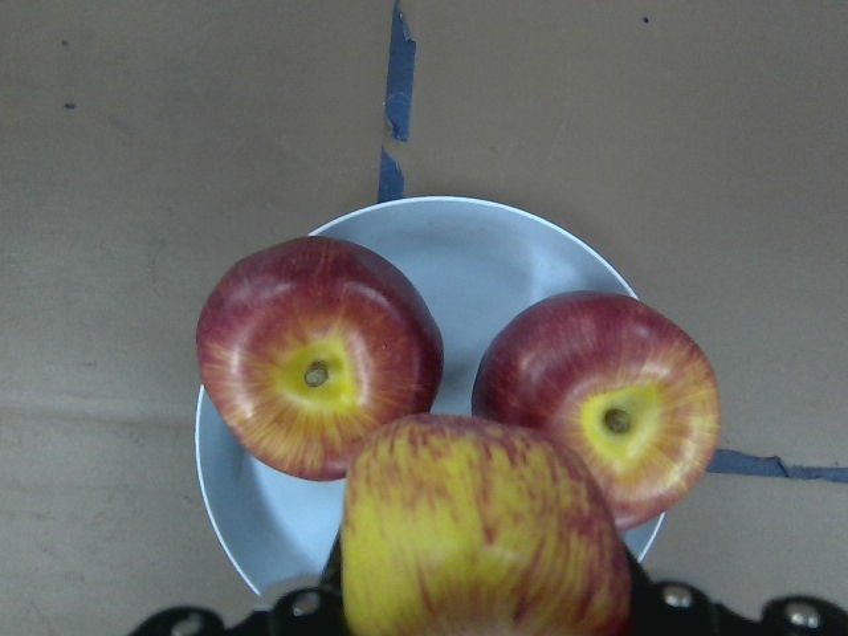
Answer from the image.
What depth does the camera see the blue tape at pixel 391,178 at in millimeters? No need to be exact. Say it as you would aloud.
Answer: Two hundred forty-one millimetres
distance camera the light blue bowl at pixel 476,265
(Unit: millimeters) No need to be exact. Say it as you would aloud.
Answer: Two hundred forty millimetres
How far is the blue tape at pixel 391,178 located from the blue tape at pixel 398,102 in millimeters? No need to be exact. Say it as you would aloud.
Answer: Twenty-nine millimetres
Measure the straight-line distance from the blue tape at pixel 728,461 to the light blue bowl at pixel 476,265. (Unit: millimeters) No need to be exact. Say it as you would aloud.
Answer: One hundred thirty-four millimetres
